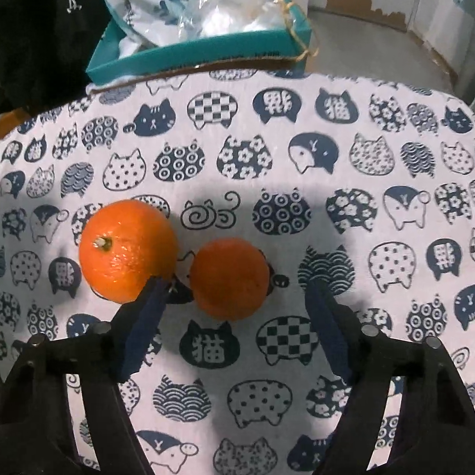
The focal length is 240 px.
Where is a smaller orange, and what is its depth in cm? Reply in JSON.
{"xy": [230, 278], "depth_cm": 11.8}
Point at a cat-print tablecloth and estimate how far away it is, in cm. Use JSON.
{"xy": [322, 171], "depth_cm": 16.7}
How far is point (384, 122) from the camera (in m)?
0.17
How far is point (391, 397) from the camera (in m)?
0.11
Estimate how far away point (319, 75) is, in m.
0.17
